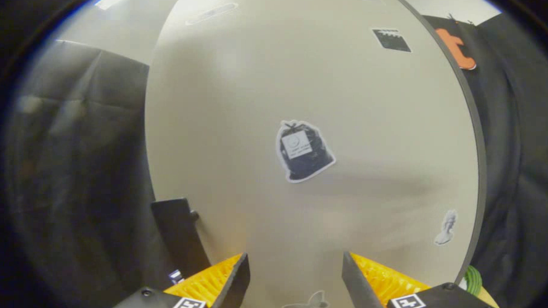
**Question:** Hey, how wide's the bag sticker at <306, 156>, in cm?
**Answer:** 3.7 cm

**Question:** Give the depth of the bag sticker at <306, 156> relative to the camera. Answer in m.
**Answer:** 0.145 m

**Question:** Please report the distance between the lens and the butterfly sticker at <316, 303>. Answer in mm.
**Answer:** 151 mm

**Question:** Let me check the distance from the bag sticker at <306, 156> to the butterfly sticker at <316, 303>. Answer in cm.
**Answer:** 15.5 cm

